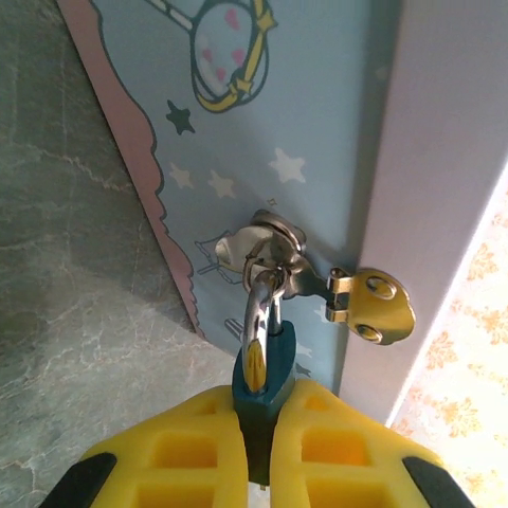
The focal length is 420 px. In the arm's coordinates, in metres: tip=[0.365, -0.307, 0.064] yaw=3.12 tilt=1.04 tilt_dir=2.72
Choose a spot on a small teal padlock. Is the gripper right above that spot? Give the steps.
Small teal padlock: pixel (262, 380)
Spot straight below the gripper: (104, 315)
Gap right in the image ≈ -0.002 m
Gap up in the image ≈ 0.021 m, ignoring height (the point only appears below the landing spot because of the viewpoint)
Image right, in the arm's axes = (cos(yaw), sin(yaw)) = (cos(3.12), sin(3.12)) = (-1.000, 0.022)
Image up, in the arm's axes = (-sin(yaw), cos(yaw)) = (-0.022, -1.000)
Move = gap right × image right + gap up × image up = -0.002 × (-1.000, 0.022) + 0.021 × (-0.022, -1.000) = (0.002, -0.021) m
Target = tip + move = (0.365, -0.307) + (0.002, -0.021) = (0.367, -0.328) m
Distance to move = √(0.002² + (-0.021)²) = 0.021 m
Lined up (within 0.02 m)? 0.021 ≥ 0.02, so no
